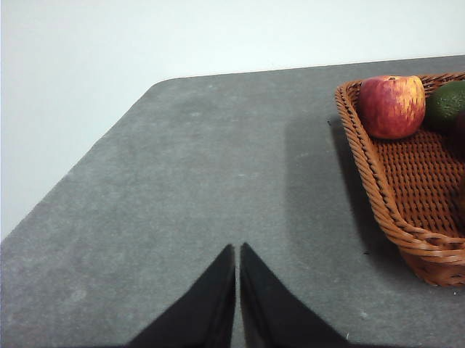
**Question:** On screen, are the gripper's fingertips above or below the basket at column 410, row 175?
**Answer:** Below

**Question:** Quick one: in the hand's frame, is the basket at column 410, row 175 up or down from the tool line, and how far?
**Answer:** Down: 4.3 cm

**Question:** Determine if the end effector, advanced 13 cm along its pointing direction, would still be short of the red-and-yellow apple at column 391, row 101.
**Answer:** yes

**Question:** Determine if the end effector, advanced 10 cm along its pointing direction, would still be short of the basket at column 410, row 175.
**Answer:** yes

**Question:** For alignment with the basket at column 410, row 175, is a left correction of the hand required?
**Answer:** no

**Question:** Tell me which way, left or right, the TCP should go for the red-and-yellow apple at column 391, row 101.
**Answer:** Right!

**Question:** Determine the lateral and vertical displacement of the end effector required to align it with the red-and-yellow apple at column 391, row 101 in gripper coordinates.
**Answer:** Right: 15.9 cm, then up: 2.2 cm

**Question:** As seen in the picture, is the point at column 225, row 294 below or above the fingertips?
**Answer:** Below

